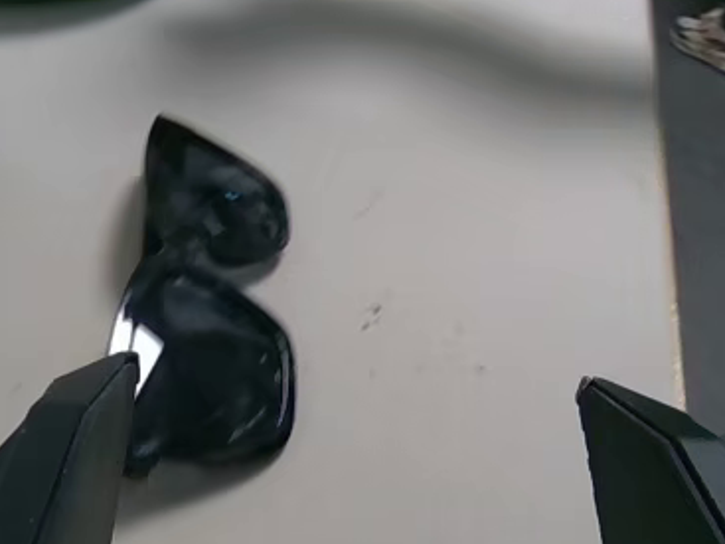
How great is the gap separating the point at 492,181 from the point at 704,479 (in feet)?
0.81

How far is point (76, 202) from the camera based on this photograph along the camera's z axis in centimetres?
28.1

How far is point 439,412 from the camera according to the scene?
235mm

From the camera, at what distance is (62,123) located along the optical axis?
1.040 feet

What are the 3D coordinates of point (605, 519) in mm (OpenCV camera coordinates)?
(35, 36, 114)

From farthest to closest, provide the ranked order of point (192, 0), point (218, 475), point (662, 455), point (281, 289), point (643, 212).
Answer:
point (192, 0) > point (643, 212) > point (281, 289) > point (218, 475) > point (662, 455)

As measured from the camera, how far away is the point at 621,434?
112 mm

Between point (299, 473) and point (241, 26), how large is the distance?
0.869ft

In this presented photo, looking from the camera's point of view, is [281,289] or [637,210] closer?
[281,289]

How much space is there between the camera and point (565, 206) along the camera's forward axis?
32.6cm

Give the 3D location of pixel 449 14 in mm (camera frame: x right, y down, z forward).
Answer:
(46, -137, 441)

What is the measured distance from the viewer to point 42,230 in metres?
0.27

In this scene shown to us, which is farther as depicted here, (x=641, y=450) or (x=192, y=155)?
(x=192, y=155)

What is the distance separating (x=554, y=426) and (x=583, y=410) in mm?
118

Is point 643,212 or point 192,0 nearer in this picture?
point 643,212

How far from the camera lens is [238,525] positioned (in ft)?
0.64

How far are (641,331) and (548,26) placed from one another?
22.9 centimetres

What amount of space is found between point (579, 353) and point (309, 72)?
19.1 centimetres

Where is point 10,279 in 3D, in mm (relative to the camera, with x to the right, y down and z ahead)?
(-116, 2, 248)

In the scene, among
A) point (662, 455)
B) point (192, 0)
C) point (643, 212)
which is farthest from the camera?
point (192, 0)

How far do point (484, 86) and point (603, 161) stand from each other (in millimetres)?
70

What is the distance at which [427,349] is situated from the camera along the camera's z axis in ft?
0.83

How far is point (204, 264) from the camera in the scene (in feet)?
0.83
